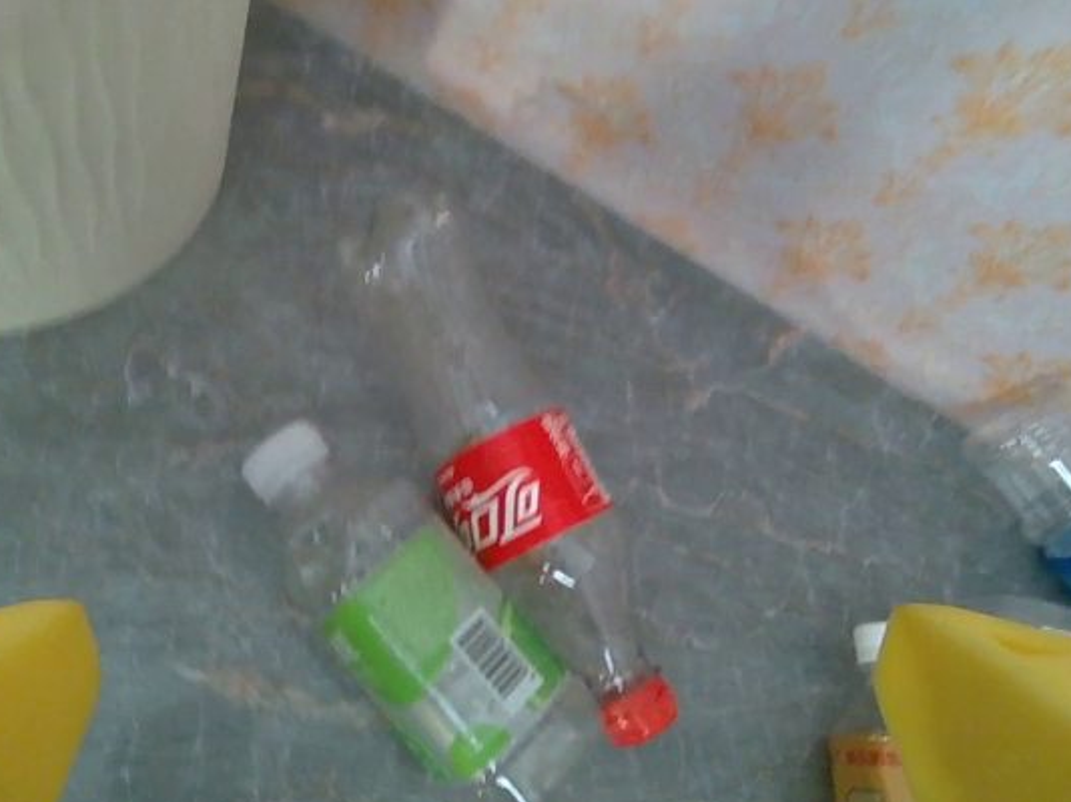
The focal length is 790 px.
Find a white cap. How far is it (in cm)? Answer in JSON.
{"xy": [295, 448], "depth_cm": 29.6}
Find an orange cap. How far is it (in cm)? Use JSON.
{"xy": [634, 718], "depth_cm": 29.3}
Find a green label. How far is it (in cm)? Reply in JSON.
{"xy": [448, 658], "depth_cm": 26.7}
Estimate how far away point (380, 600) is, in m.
0.269
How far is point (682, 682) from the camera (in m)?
0.348
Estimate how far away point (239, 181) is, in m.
0.390
